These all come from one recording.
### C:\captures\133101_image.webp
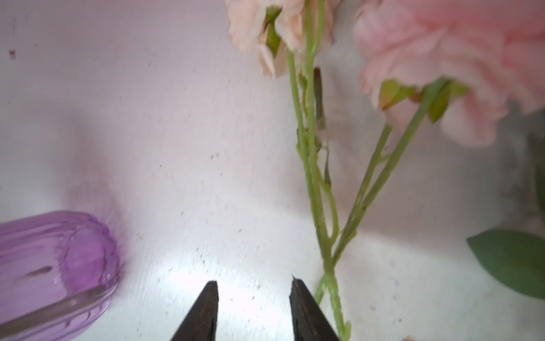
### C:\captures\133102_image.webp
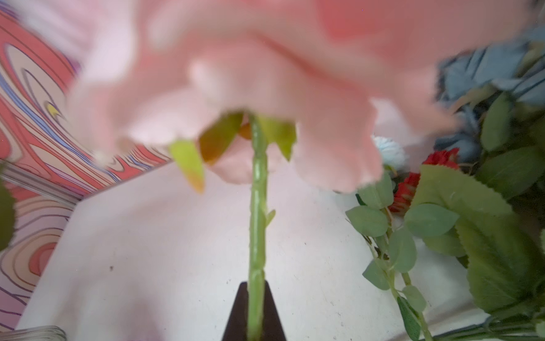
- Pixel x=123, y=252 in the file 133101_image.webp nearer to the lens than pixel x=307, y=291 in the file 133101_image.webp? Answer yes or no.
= No.
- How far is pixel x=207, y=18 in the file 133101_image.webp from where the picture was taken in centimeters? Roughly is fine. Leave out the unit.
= 18
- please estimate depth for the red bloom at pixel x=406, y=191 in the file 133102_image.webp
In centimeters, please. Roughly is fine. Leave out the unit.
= 23
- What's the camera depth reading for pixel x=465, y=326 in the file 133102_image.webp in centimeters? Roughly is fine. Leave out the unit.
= 21
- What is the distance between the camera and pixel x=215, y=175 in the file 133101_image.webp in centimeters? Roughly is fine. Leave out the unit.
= 17
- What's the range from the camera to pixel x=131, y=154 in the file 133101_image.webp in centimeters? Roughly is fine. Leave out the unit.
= 19
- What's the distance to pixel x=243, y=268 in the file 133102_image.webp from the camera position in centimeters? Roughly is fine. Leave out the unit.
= 31
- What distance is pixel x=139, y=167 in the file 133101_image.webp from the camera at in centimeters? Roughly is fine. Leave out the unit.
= 19
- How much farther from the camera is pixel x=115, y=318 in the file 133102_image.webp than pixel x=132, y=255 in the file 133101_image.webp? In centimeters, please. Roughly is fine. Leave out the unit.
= 17
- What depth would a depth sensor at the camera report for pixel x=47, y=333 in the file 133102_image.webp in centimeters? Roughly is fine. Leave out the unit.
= 39
